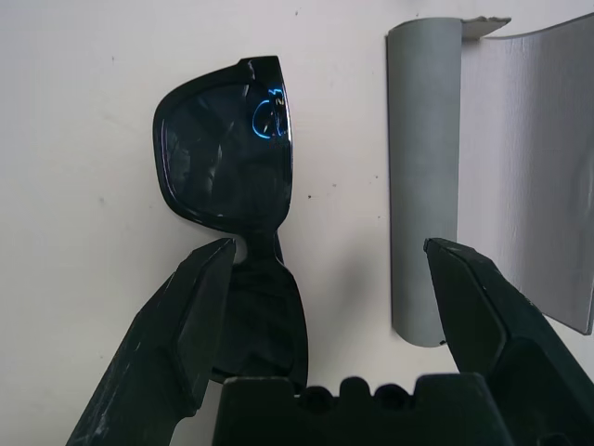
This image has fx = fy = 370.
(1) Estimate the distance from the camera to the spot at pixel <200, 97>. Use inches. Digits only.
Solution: 5.5
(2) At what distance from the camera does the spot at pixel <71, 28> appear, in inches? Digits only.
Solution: 4.8
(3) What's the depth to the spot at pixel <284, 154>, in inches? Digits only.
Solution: 5.5
